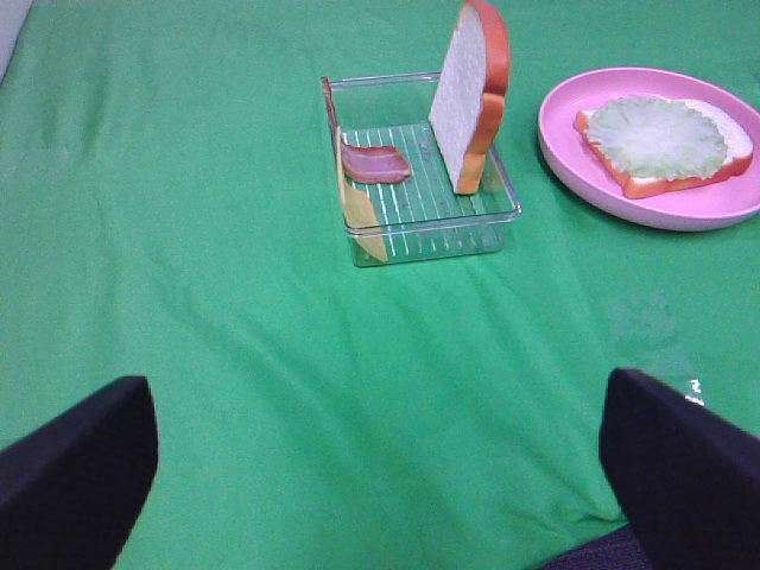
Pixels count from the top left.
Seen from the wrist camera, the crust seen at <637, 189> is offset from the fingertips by 22.3 centimeters to the right.
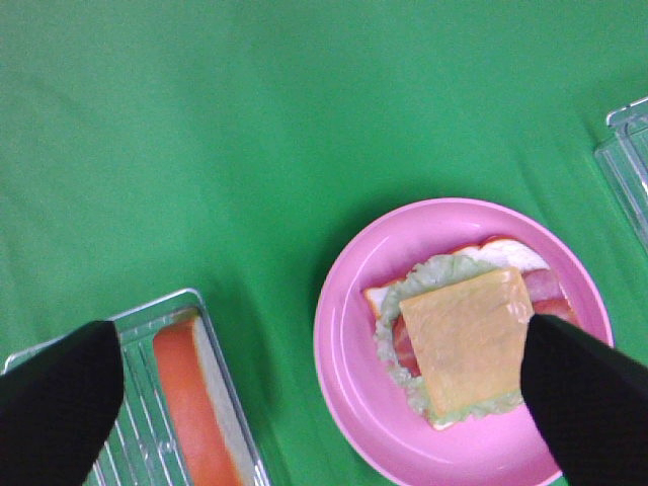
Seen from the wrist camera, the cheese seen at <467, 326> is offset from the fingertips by 10.3 centimeters to the right.
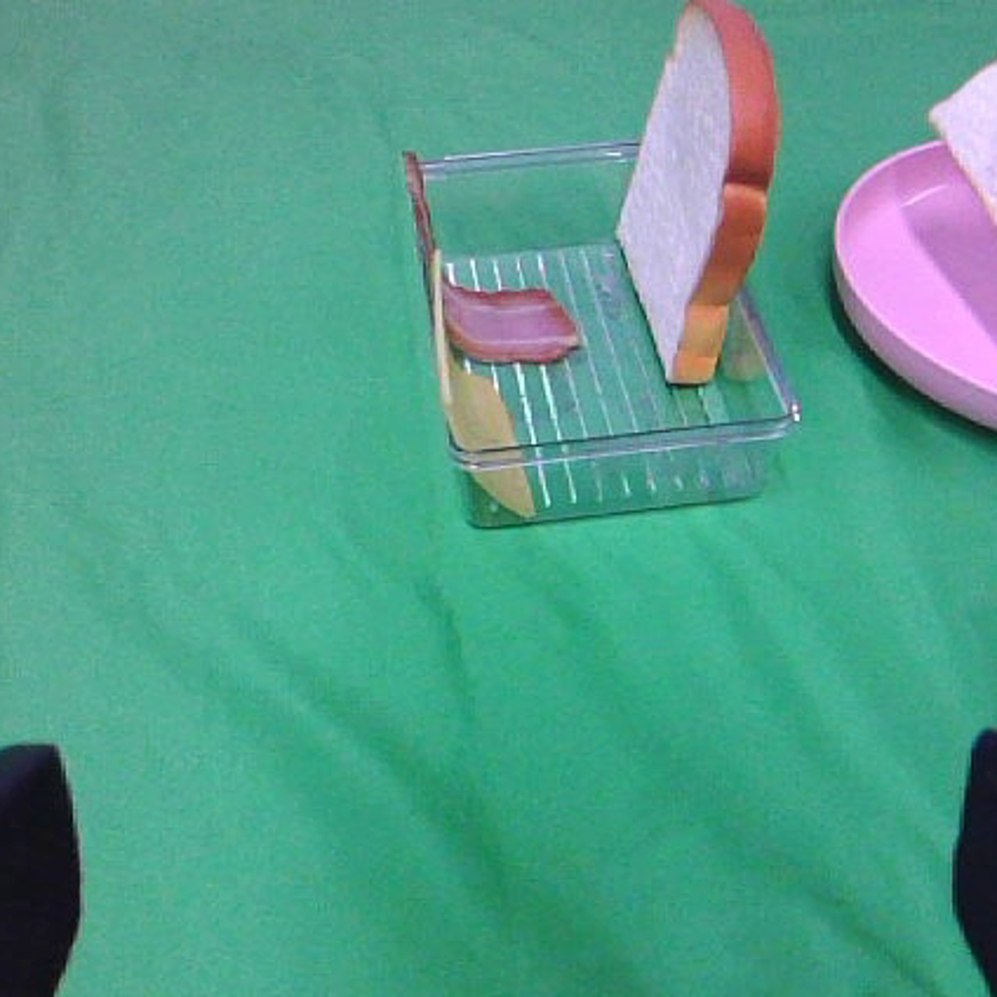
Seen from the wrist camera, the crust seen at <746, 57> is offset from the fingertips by 9.1 centimeters to the right.
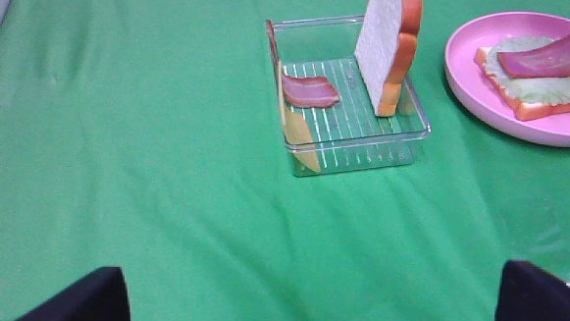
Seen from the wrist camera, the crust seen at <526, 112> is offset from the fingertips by 22.3 centimeters to the right.
